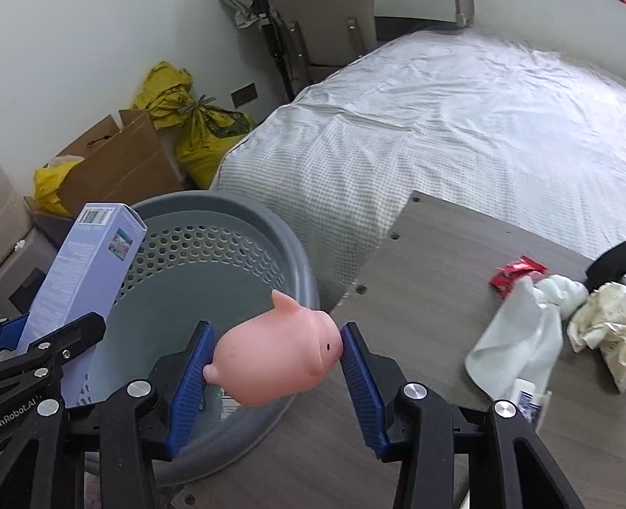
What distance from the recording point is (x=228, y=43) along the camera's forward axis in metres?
1.26

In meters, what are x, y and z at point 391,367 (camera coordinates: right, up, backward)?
(0.025, -0.035, -0.092)

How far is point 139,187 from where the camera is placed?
927mm

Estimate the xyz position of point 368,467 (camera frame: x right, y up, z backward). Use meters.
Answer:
(0.034, -0.118, -0.146)

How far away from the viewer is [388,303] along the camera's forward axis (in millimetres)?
214

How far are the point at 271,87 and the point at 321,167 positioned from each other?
4.605 ft

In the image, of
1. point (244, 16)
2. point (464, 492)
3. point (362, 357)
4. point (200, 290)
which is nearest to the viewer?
point (362, 357)

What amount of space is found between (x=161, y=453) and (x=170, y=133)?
1378 mm

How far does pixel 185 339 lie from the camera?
417 mm

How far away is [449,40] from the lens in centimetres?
92.2

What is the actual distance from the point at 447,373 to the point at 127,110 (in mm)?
1231

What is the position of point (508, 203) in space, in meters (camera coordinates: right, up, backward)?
(0.273, 0.067, -0.375)

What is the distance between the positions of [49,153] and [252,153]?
2.977 ft

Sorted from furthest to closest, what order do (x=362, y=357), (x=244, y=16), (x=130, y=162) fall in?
(x=244, y=16)
(x=130, y=162)
(x=362, y=357)

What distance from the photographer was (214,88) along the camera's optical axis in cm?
132.9

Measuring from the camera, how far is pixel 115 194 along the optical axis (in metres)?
0.85

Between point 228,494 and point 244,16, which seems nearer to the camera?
point 228,494

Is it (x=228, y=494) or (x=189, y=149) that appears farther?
(x=189, y=149)

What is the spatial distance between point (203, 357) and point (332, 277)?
0.38 meters

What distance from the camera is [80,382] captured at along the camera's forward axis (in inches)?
5.75

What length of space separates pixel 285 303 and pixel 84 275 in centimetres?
12.5

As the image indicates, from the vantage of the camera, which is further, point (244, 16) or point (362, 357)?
point (244, 16)

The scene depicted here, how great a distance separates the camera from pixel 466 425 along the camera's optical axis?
0.07 m
